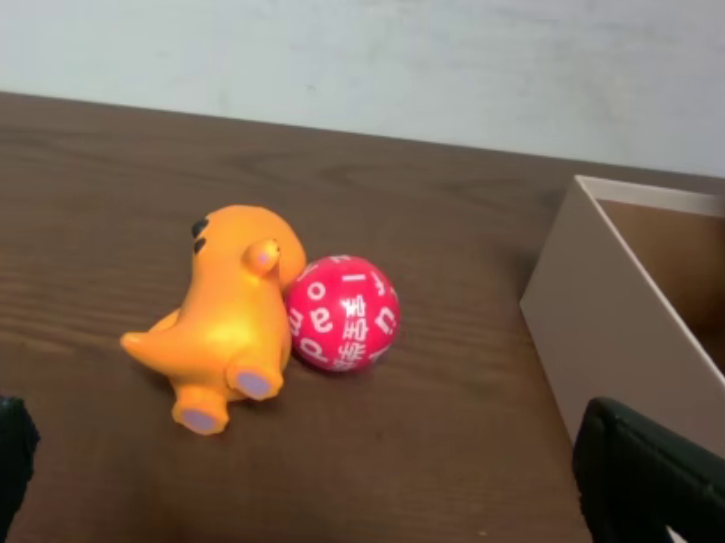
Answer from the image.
Query: Moving the gripper left: does that take it away from the orange dinosaur?
[A] No
[B] Yes
Result: [A]
Query: Which direction, right or left, would a robot push the red numbered ball to get it to the orange dinosaur?
[A] left
[B] right
Result: [A]
